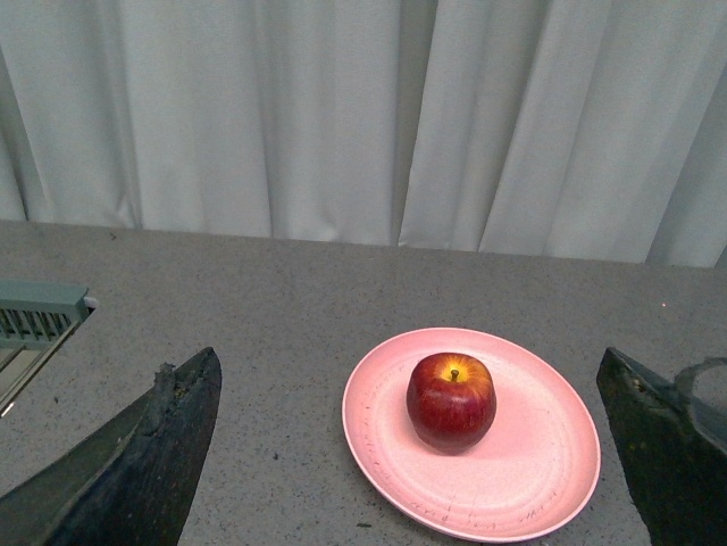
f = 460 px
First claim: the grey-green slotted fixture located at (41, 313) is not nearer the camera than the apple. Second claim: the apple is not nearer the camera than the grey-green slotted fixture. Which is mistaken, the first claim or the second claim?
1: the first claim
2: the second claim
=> 2
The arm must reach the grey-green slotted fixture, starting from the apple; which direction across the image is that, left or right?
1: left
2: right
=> 1
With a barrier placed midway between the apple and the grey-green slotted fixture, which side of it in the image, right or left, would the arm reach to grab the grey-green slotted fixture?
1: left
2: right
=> 1
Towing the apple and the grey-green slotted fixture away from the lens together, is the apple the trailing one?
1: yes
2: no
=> 1
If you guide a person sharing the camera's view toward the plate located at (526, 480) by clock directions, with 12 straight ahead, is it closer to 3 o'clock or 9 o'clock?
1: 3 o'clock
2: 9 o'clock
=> 1
